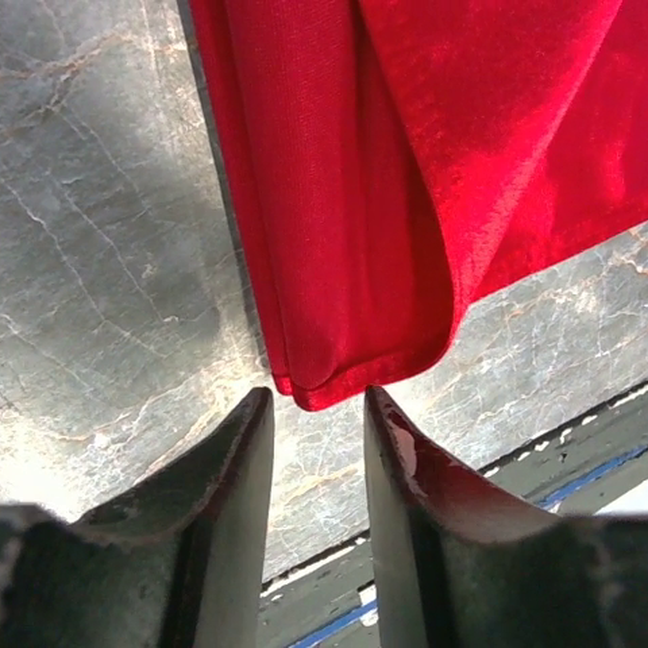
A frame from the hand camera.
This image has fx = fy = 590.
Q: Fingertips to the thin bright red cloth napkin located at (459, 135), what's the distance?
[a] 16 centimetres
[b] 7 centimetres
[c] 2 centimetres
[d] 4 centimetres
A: [b]
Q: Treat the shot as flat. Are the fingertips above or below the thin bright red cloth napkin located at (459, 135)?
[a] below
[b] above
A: [a]
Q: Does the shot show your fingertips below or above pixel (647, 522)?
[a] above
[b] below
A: [a]
